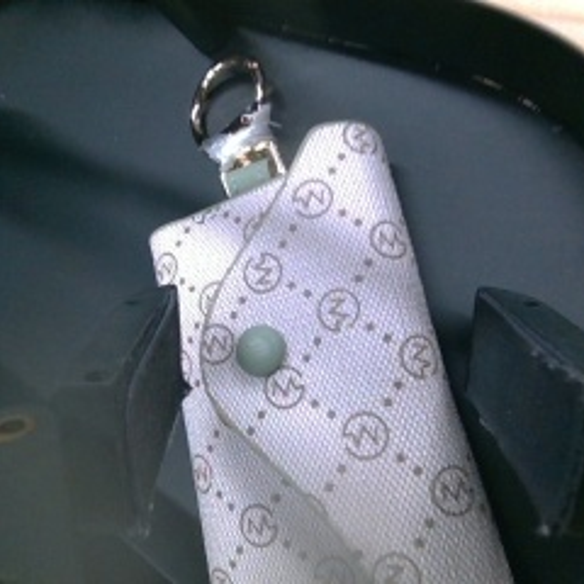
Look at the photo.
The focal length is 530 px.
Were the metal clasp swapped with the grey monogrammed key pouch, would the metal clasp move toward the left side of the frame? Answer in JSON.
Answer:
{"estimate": "no"}
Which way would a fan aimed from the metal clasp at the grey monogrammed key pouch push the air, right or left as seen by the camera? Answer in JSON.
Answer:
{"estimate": "right"}
